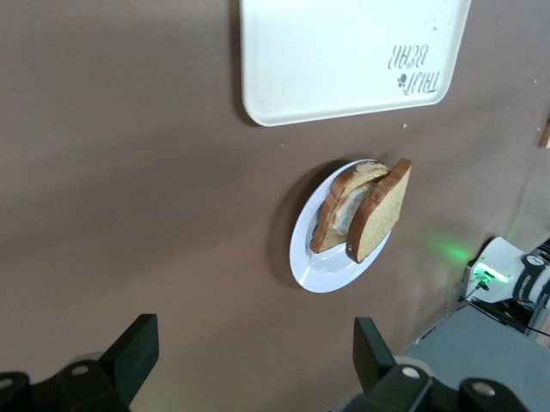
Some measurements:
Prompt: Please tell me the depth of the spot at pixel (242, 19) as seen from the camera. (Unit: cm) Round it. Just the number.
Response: 32

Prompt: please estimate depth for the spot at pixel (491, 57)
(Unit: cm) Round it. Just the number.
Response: 60

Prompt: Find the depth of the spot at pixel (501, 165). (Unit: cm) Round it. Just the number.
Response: 81

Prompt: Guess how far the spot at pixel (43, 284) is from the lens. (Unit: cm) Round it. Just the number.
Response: 32

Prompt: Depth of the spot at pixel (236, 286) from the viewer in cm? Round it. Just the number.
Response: 46

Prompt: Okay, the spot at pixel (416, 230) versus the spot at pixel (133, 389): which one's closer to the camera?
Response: spot at pixel (133, 389)

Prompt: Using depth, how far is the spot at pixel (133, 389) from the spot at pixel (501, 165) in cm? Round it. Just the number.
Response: 93

